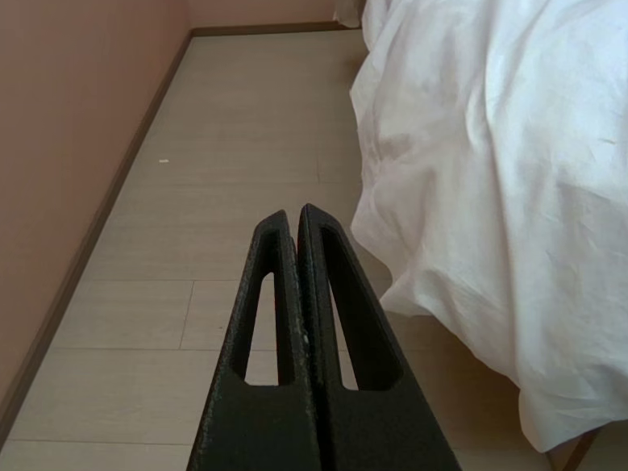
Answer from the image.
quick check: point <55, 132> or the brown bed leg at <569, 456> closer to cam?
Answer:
brown bed leg at <569, 456>
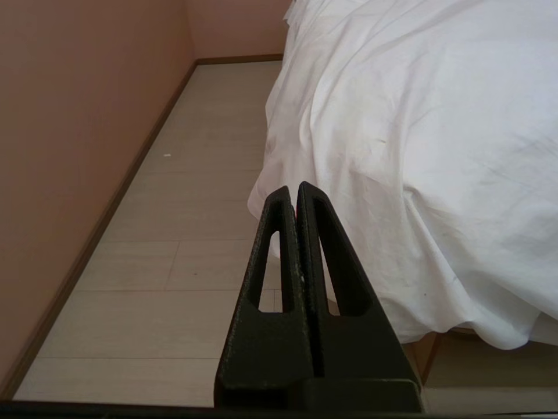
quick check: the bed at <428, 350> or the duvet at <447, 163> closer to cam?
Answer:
duvet
